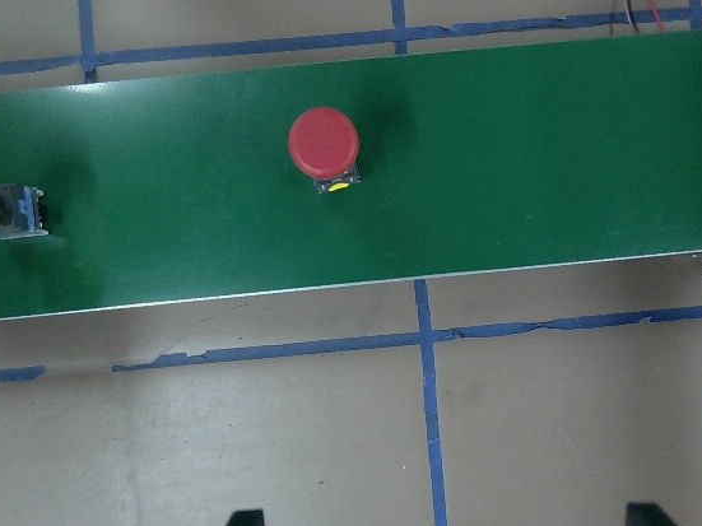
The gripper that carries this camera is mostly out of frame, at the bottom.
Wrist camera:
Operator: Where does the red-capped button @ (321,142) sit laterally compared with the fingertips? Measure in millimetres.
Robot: left 56
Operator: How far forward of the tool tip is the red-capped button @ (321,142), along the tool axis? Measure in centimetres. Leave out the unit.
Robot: 19.5
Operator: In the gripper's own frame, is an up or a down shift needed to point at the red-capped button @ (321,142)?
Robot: up
